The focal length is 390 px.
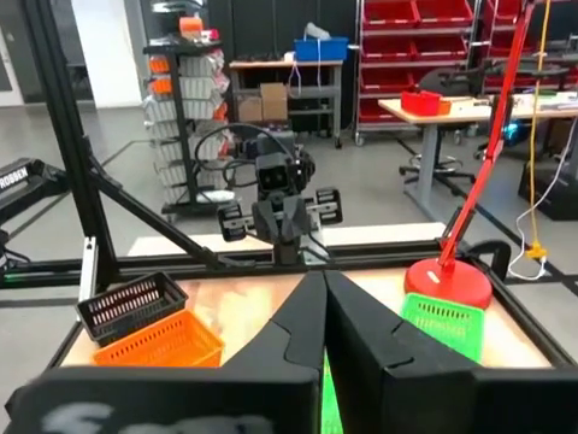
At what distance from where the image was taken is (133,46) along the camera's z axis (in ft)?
15.224

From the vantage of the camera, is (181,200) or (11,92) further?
(11,92)

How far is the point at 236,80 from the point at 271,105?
45.9 centimetres

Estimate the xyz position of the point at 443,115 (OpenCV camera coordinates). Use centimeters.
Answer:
(89.6, -59.0, 229.0)

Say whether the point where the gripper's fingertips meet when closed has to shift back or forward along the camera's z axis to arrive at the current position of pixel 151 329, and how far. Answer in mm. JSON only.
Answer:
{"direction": "forward", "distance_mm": 452}

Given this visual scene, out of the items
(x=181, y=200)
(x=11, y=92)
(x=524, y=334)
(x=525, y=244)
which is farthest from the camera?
(x=11, y=92)

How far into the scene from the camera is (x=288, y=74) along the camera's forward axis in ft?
12.750

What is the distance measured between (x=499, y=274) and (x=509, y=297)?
4.68 inches

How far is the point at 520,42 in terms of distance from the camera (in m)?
0.627

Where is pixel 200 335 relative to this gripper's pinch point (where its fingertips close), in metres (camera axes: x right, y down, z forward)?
(-0.138, 0.154, 0.462)

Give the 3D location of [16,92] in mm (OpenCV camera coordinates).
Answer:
(-3308, -1512, 4673)

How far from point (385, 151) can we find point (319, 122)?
2.525ft

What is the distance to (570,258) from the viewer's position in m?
2.145

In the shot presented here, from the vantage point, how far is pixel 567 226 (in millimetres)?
2466

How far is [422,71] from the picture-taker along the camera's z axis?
3.757 metres

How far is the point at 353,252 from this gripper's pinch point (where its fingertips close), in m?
0.698

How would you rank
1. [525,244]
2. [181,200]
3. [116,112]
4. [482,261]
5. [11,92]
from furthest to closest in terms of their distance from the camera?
[116,112] → [11,92] → [181,200] → [525,244] → [482,261]

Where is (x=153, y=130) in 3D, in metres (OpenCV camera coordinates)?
(-0.880, -0.559, 2.534)

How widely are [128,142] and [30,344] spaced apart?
3058 millimetres

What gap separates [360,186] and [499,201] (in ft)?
3.265

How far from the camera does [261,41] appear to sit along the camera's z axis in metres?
3.892

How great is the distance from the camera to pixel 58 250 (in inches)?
100.49

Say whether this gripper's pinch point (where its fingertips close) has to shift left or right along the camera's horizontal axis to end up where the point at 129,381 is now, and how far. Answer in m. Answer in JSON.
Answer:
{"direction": "left", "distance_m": 0.023}

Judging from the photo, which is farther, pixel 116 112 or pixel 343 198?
pixel 116 112

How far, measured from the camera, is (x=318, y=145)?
13.867ft

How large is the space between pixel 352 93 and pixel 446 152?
43.73 inches

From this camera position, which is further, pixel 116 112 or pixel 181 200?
pixel 116 112
